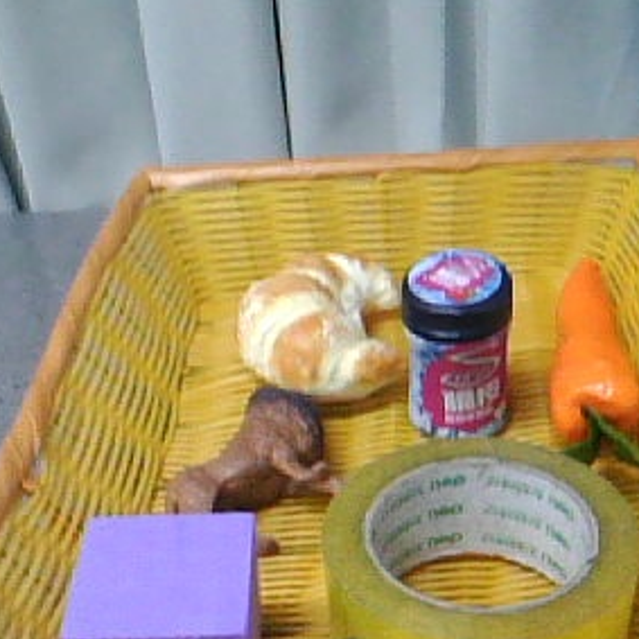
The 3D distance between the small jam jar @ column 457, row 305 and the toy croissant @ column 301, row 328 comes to 86 mm.
